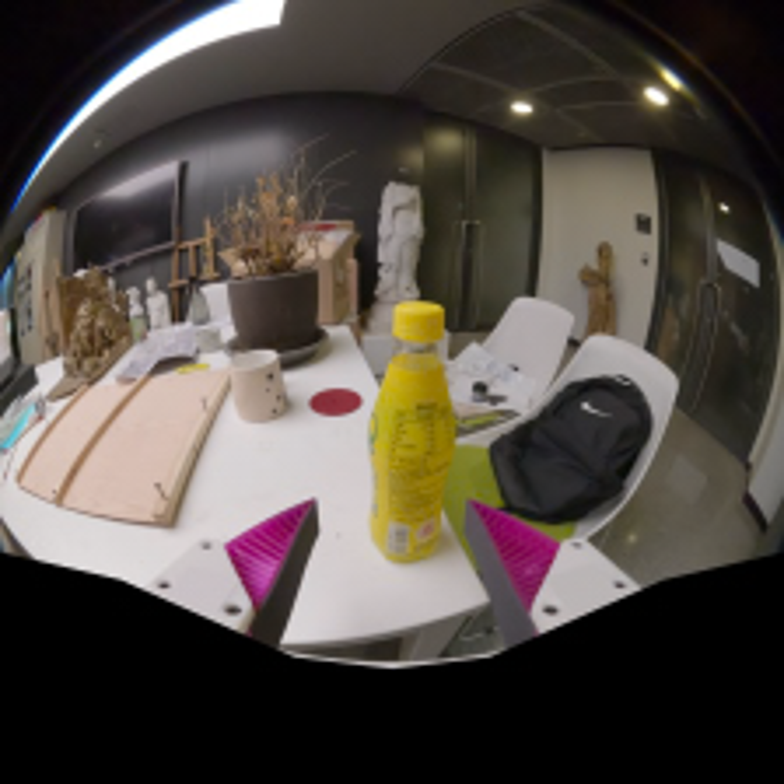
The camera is 0.260 m above the table.
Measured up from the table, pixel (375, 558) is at 0.000 m.
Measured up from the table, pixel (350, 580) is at 0.000 m.
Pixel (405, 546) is 0.032 m above the table.
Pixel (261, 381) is 0.067 m above the table.
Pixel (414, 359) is 0.194 m above the table.
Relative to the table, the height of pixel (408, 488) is 0.105 m.
